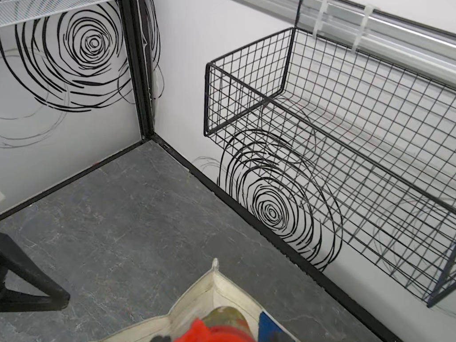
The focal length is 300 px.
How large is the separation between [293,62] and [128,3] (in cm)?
42.9

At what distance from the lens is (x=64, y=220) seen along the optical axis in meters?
0.62

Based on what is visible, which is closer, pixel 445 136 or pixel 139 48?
pixel 445 136

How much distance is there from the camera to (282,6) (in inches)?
15.01

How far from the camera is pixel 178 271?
22.18 inches

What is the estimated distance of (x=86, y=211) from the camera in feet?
2.10

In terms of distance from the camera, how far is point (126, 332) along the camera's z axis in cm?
26.7

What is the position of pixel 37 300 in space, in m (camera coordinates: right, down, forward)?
(-0.167, 0.106, 0.253)

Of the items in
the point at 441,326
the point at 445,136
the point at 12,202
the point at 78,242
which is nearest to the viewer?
the point at 445,136

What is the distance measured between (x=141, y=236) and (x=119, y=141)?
1.041 feet

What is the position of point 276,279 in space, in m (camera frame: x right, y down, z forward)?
(0.092, 0.192, 0.566)

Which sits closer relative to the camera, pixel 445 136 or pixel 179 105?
pixel 445 136

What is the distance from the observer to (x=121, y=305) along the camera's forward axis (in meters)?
0.51

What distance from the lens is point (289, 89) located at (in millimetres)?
434

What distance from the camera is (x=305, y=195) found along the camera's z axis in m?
0.57

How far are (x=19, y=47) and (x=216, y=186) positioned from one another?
47.6 cm

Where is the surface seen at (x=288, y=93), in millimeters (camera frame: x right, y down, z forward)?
(88, -105, 439)

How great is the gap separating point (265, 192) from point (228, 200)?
11.1cm

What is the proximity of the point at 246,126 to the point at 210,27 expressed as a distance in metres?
0.18

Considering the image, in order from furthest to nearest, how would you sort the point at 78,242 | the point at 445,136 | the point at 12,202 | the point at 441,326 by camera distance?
the point at 12,202 > the point at 78,242 > the point at 441,326 > the point at 445,136

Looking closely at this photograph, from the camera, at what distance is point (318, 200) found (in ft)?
1.80

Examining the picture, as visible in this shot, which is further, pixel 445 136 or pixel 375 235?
pixel 375 235

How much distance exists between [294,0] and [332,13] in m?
0.05
